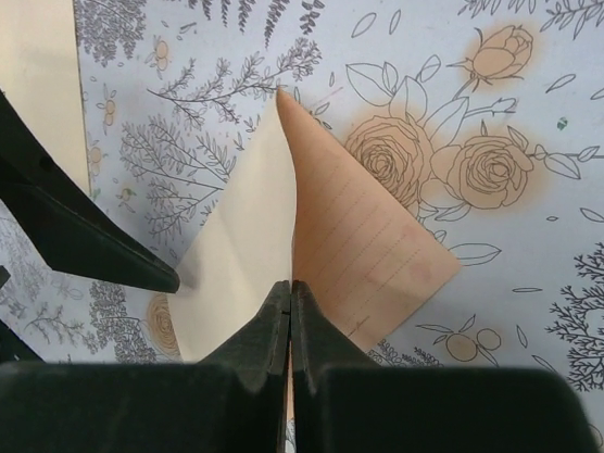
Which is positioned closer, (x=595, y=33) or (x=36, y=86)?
(x=595, y=33)

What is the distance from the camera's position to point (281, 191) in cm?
19.3

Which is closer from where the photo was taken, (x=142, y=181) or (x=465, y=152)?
(x=465, y=152)

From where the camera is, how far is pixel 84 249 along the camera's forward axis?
0.659 feet

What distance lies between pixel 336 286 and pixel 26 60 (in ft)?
1.054

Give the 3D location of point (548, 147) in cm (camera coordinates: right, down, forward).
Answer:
(8.1, -2.6, 14.1)

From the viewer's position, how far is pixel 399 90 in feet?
0.552

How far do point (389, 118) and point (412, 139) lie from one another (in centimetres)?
1.3

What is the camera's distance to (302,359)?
8.2 centimetres

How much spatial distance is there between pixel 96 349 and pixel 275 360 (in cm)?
28.9

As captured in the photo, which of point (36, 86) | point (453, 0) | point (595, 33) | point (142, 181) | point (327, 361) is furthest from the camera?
point (36, 86)

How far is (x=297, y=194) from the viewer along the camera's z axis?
191 mm

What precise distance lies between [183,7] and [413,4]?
132 mm

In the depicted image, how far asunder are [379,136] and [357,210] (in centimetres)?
3.1

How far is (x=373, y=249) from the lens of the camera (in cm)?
17.7

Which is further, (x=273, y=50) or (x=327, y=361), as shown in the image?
(x=273, y=50)

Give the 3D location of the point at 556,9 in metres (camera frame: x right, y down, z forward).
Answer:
(0.081, -0.069, 0.137)

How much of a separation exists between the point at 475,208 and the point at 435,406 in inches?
5.39

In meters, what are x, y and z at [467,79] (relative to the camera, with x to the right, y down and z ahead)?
(0.059, -0.052, 0.154)

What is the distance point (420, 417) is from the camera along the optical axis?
31 mm

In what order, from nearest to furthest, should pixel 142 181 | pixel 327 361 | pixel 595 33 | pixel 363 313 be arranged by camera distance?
pixel 327 361, pixel 595 33, pixel 363 313, pixel 142 181

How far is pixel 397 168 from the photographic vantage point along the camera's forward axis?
0.563 feet

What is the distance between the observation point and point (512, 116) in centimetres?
14.7
